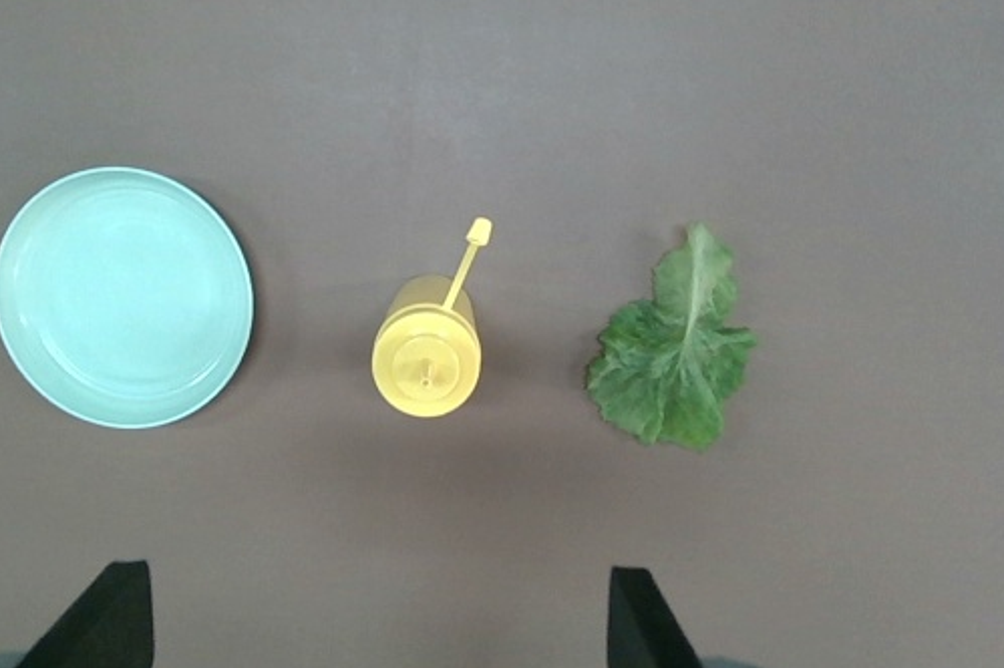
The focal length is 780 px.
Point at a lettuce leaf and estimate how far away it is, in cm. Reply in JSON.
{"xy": [668, 365], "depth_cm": 58.3}
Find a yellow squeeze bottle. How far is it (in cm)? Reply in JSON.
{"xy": [427, 341], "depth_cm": 43.1}
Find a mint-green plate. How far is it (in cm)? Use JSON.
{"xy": [123, 300], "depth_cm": 60.0}
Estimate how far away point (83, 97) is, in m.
0.58
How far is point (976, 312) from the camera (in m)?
0.59
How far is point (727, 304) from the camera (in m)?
0.58
